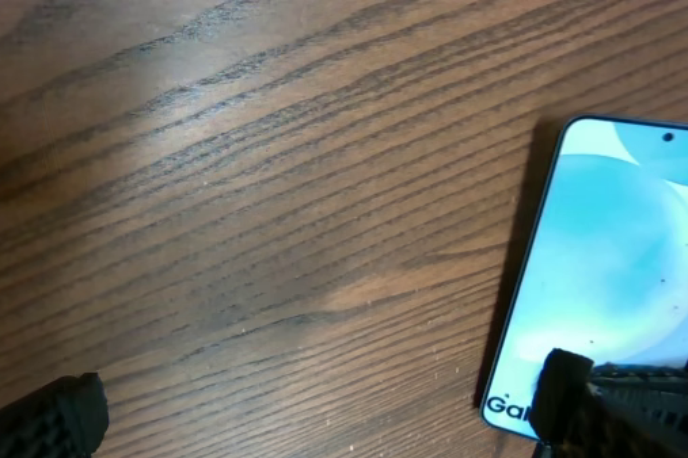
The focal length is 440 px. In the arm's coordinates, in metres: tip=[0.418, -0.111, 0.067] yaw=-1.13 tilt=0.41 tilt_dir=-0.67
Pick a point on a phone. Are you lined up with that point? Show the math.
Phone: pixel (626, 277)
Spot straight below the gripper: (226, 284)
Gap right in the image ≈ 0.168 m
Gap up in the image ≈ -0.005 m
Image right, in the arm's axes = (cos(yaw), sin(yaw)) = (cos(-1.13), sin(-1.13)) = (0.427, -0.904)
Image up, in the arm's axes = (-sin(yaw), cos(yaw)) = (0.904, 0.427)
Move = gap right · image right + gap up · image up = 0.168 · (0.427, -0.904) + (-0.005) · (0.904, 0.427) = (0.067, -0.154) m
Target = tip + move = (0.418, -0.111) + (0.067, -0.154) = (0.485, -0.265) m
Length of the move = √(0.067² + (-0.154)²) = 0.168 m
Lined up (within 0.02 m)? 0.168 ≥ 0.02, so no
